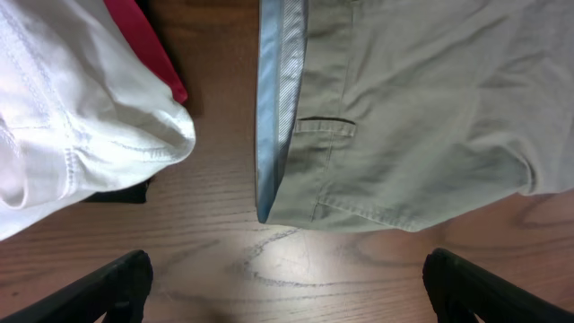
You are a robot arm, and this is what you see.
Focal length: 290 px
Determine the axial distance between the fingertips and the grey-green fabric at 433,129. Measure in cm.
19.9 cm

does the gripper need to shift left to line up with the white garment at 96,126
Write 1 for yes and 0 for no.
1

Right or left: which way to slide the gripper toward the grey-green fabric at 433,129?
right

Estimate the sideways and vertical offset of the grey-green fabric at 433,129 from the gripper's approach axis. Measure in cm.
right by 14.2 cm, down by 2.5 cm

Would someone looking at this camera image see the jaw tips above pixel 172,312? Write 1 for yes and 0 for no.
1

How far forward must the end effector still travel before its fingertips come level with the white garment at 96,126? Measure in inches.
2.6 in

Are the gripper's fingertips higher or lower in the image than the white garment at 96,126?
lower

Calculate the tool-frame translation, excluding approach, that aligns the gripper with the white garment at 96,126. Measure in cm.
left by 9.6 cm, up by 2.4 cm

